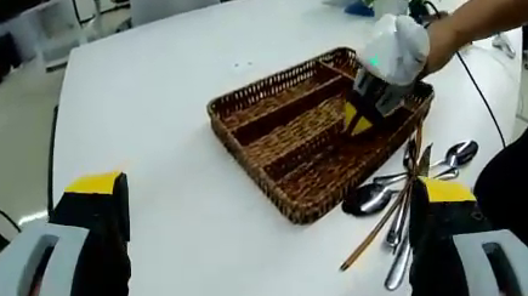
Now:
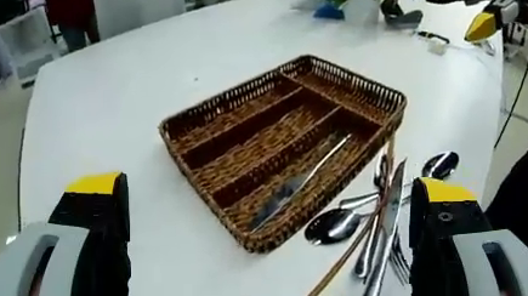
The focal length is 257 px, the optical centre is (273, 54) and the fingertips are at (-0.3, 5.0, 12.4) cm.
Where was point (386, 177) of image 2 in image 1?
[414, 160]
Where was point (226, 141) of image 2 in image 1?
[270, 122]
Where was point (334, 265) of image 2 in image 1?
[368, 234]
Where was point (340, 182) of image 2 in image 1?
[375, 162]
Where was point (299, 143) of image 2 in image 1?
[338, 126]
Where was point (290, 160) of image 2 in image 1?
[331, 141]
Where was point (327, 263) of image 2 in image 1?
[362, 233]
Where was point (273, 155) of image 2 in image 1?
[315, 136]
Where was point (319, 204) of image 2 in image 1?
[357, 180]
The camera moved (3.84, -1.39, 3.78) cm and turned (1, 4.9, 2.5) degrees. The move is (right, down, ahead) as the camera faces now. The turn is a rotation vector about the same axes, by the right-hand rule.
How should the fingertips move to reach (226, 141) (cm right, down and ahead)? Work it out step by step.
Match in image 1: (270, 122)
Lens distortion: too large to triangulate
Estimated depth ≈ 36.9 cm
Right of the camera ≈ -7.2 cm
Down from the camera ≈ 13.1 cm
From the fingertips = (right, down, depth) − fingertips = (-7.2, 13.1, 36.9) − (-0.3, 5.0, 12.4) = (-6.9, 8.1, 24.5) cm
Between the fingers? no
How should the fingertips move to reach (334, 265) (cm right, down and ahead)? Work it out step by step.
Match in image 1: (368, 234)
Lens distortion: too large to triangulate
Estimated depth ≈ 20.5 cm
Right of the camera ≈ 6.6 cm
Down from the camera ≈ 23.1 cm
From the fingertips = (right, down, depth) − fingertips = (6.6, 23.1, 20.5) − (-0.3, 5.0, 12.4) = (6.9, 18.1, 8.1) cm
Between the fingers? no
